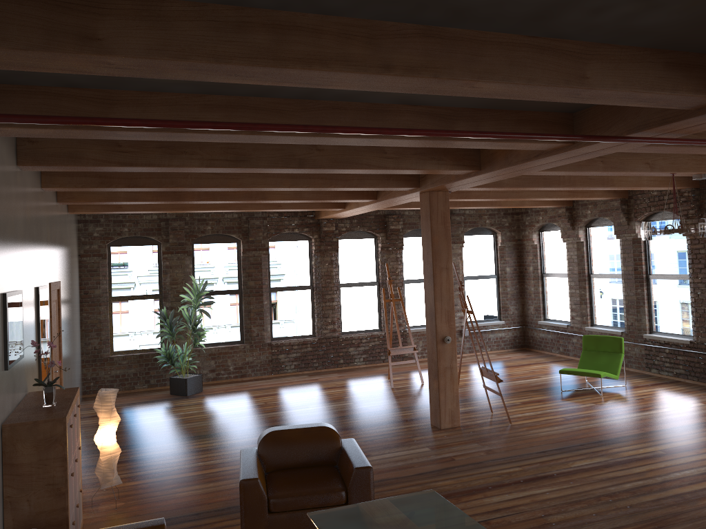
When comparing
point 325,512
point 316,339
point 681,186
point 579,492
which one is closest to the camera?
point 325,512

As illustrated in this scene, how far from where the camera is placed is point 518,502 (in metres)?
5.45

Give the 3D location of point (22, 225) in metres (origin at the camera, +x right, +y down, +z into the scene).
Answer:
(-2.83, -0.09, 5.23)

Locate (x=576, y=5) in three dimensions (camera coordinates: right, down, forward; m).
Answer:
(1.06, -1.10, 2.90)

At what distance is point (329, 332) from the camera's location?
1244cm

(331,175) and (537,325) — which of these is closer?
(331,175)

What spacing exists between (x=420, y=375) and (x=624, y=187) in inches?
181

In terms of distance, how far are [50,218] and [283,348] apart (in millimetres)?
5919

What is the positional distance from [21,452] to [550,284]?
37.2 ft

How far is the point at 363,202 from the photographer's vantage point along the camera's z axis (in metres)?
9.84

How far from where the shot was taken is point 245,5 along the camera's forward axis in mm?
2732

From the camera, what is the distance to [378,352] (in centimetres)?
1278

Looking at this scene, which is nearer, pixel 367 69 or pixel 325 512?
pixel 367 69

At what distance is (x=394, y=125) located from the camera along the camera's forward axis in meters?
4.59

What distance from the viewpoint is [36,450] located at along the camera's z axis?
423 centimetres

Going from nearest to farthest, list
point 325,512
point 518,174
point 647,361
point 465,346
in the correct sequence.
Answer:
point 325,512 → point 518,174 → point 647,361 → point 465,346

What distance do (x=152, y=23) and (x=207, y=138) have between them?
5.50ft

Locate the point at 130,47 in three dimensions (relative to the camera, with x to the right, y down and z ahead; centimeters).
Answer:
(-94, -80, 257)

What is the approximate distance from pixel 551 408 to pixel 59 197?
23.7 feet

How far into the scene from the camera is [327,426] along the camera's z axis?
18.2ft

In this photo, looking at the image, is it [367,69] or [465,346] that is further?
[465,346]

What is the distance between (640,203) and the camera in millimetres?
10708

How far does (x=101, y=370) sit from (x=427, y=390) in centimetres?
580
